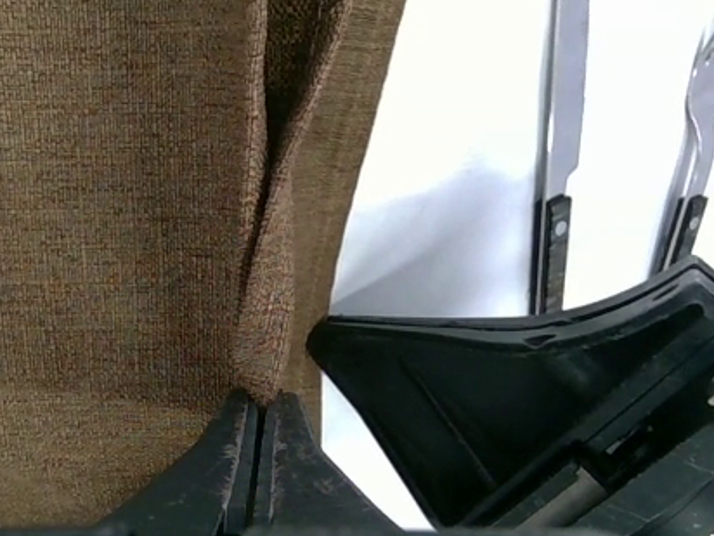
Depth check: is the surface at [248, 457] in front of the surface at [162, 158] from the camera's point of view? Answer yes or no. yes
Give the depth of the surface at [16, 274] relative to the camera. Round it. Looking through the camera, the surface at [16, 274] is about 16 centimetres away.
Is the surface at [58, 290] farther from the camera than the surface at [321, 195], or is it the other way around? Of the pair the surface at [58, 290] and the surface at [321, 195], the one farther out is the surface at [321, 195].
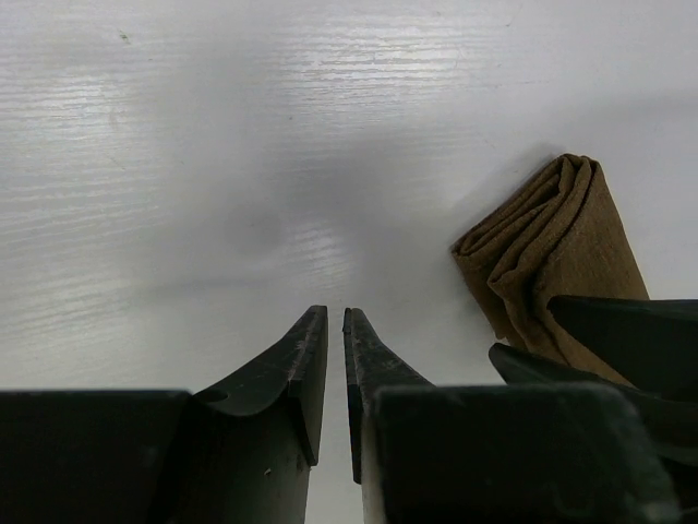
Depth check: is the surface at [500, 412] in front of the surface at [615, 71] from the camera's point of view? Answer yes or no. yes
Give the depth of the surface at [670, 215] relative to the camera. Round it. Looking through the camera, the surface at [670, 215] is about 27 centimetres away.
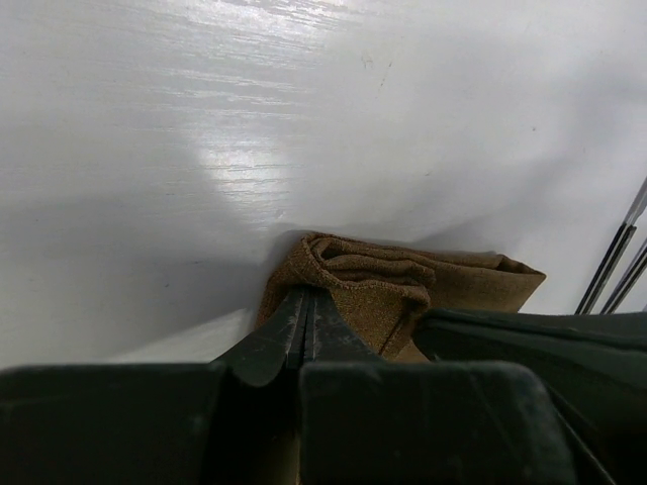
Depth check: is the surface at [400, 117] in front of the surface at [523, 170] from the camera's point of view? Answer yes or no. yes
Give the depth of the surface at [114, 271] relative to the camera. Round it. Looking through the camera, the surface at [114, 271] is about 11 centimetres away.
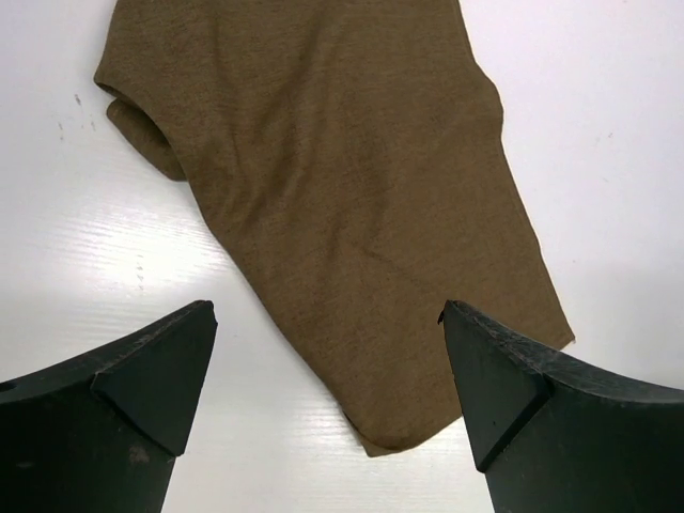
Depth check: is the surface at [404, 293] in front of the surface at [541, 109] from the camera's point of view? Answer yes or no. yes
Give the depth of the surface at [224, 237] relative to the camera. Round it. Looking through the camera, the surface at [224, 237] is about 31 centimetres away.
